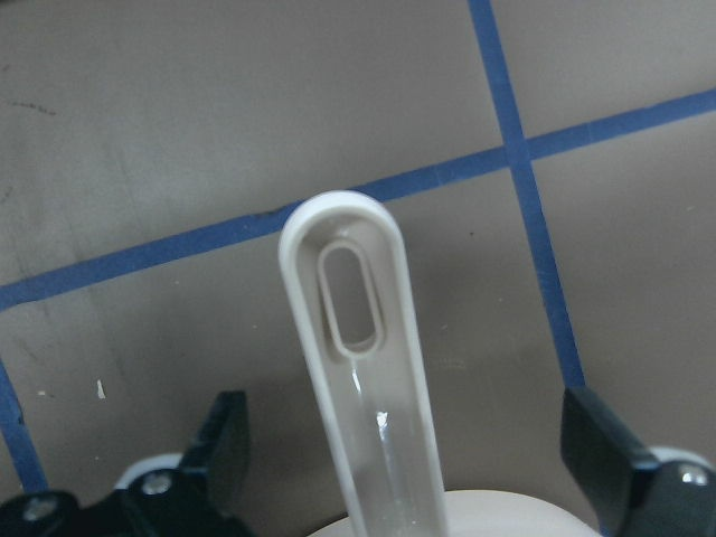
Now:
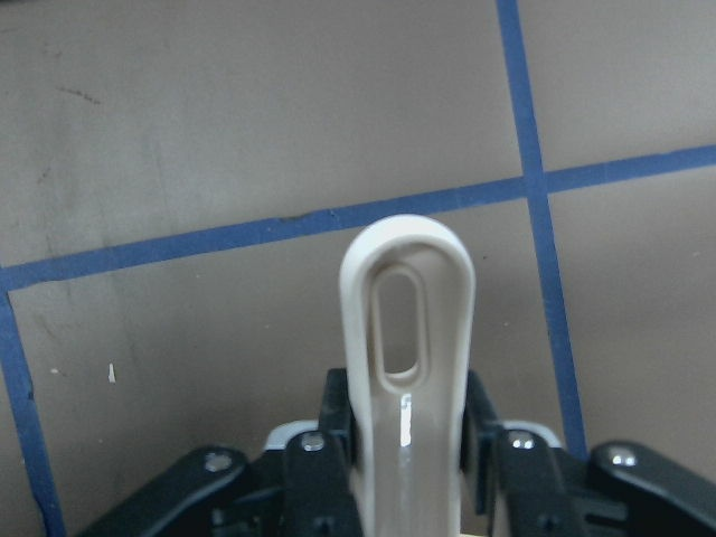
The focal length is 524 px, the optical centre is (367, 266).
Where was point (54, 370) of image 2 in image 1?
[41, 393]
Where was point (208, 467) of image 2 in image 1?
on the gripper
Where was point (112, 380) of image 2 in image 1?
[102, 397]
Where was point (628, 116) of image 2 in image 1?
[607, 72]
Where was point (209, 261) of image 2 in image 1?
[187, 265]
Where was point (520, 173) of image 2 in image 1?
[501, 143]
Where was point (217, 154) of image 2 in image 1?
[183, 155]
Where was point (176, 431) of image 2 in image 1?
[172, 441]
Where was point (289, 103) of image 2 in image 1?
[252, 93]
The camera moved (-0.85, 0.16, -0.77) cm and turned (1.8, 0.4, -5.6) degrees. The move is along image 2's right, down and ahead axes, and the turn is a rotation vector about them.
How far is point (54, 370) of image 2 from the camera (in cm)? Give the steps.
Same point in image 1: (41, 393)
Lens distortion: small
Without the rotation = (41, 393) rotated by (-1.8, -0.4, 5.6) degrees = (22, 378)
Disparity in x = 22 - 54 = -32 px
Pixels from centre = 22 - 367 = -345 px
Depth = (focal length * move right - pixels from centre * move ahead) / disparity = (524 * (-0.85) - (-345) * (-0.77)) / (-32) = (-445.4 - 265.65) / (-32) = -711.05 / (-32) = 22.2 cm
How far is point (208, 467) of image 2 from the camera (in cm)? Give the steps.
Same point in image 1: it moves with the camera, so can't triangulate
Estimated depth: about 10.1 cm
